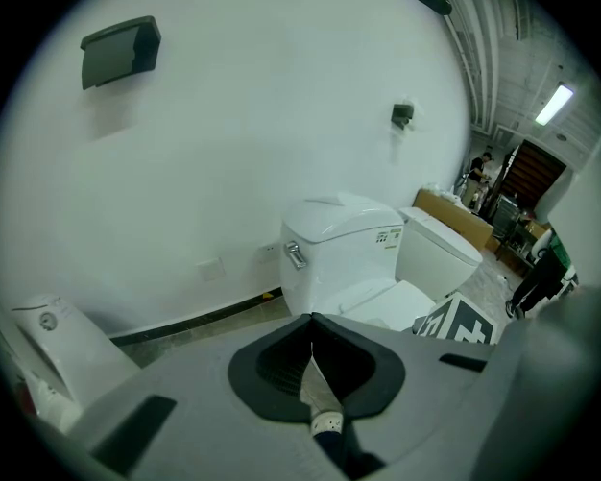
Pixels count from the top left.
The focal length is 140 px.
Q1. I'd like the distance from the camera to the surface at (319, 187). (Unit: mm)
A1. 593

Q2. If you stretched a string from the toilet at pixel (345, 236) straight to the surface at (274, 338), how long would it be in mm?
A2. 288

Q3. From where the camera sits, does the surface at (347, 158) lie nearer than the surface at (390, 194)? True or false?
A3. True.

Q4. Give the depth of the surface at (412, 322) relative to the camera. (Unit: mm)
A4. 289

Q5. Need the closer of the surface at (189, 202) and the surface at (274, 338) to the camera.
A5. surface at (274, 338)

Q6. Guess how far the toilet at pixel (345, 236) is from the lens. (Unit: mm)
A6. 326

